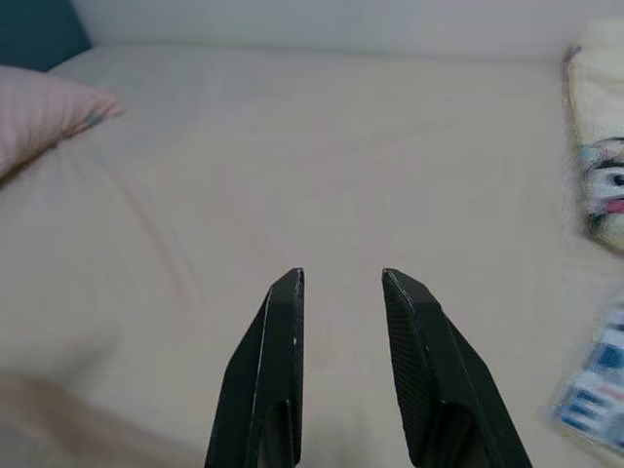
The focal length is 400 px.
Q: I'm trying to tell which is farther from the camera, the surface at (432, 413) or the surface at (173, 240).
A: the surface at (173, 240)
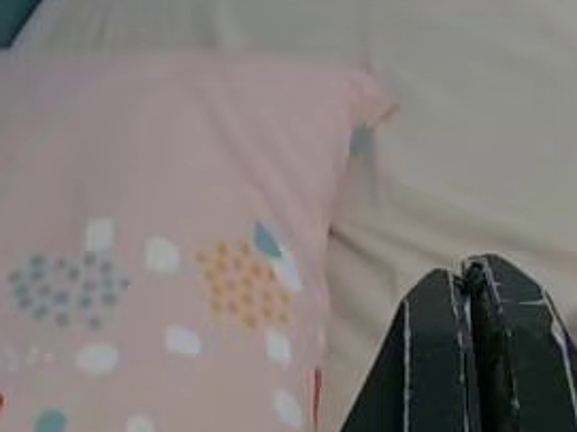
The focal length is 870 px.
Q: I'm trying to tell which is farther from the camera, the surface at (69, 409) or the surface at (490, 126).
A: the surface at (490, 126)
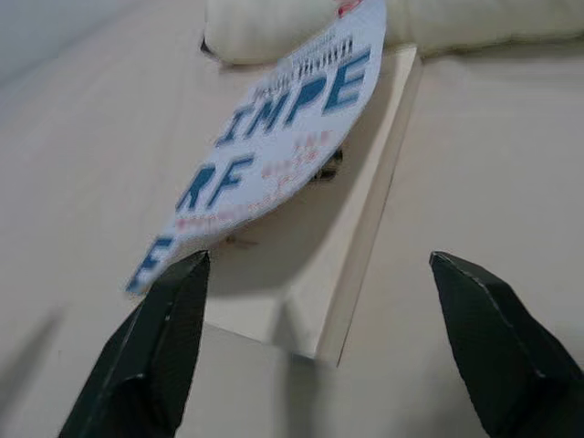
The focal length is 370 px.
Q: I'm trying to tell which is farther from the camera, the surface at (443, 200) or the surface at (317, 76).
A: the surface at (317, 76)
